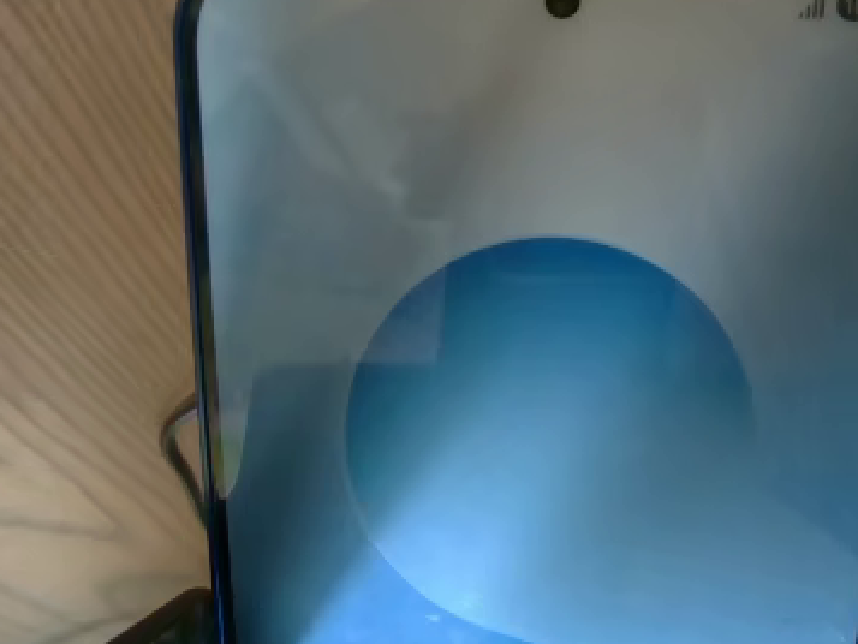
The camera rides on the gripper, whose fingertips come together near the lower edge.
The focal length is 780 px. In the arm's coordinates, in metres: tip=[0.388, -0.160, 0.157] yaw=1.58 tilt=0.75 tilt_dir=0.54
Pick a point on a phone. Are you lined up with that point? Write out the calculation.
Phone: pixel (561, 154)
Going straight down, the gripper lands at: (520, 635)
Gap right in the picture ≈ 0.019 m
Gap up in the picture ≈ 0.043 m
Picture right, in the arm's axes = (cos(yaw), sin(yaw)) = (cos(1.58), sin(1.58)) = (-0.009, 1.000)
Picture up, in the arm's axes = (-sin(yaw), cos(yaw)) = (-1.000, -0.009)
Move = gap right × picture right + gap up × picture up = 0.019 × (-0.009, 1.000) + 0.043 × (-1.000, -0.009) = (-0.043, 0.019) m
Target = tip + move = (0.388, -0.160) + (-0.043, 0.019) = (0.345, -0.141) m
Distance to move = √((-0.043)² + 0.019²) = 0.047 m
Lined up (within 0.02 m)? 0.047 ≥ 0.02, so no
